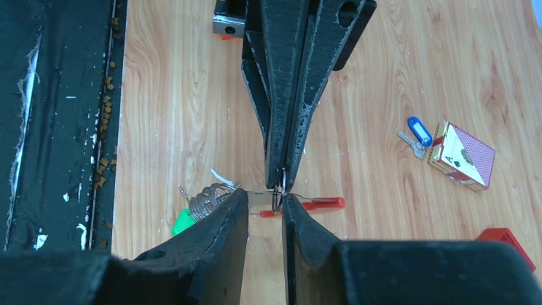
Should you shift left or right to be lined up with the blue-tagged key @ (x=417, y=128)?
Hmm, right.
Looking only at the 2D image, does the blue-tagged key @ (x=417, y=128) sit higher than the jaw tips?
Yes.
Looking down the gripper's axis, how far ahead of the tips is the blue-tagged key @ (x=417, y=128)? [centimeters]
About 24 cm.
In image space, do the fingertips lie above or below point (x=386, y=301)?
The fingertips appear above point (x=386, y=301) in the shot.
